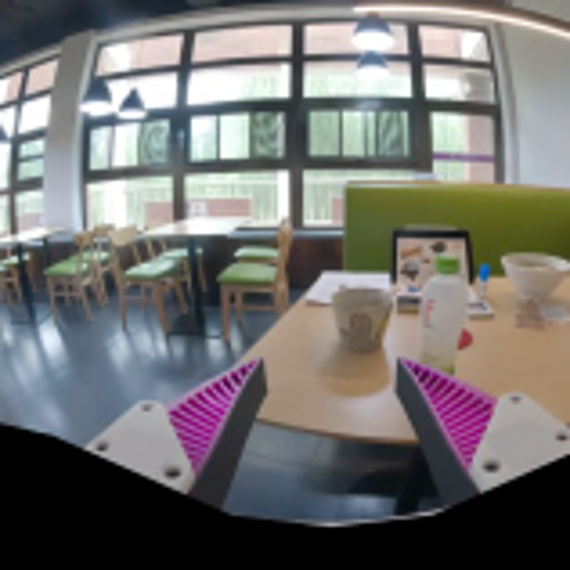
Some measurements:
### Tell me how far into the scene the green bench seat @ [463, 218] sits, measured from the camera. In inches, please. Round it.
49 inches.

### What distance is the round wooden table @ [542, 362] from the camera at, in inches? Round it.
14 inches.

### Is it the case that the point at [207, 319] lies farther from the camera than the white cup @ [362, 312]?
Yes.

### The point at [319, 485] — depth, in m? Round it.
1.04 metres.

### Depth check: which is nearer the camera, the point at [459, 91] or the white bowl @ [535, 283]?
The white bowl @ [535, 283].

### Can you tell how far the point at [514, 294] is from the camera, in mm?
665 millimetres.

